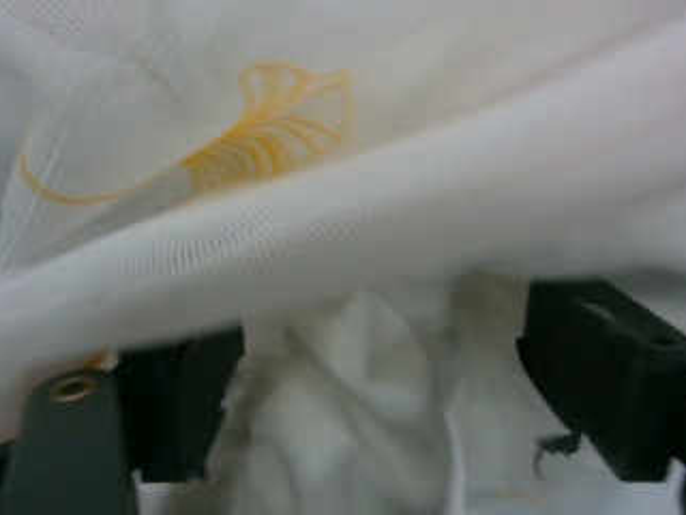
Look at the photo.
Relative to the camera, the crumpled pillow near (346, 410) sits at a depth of 108 mm.
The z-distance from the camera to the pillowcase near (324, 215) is 73 mm.
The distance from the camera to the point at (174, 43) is 88 mm.
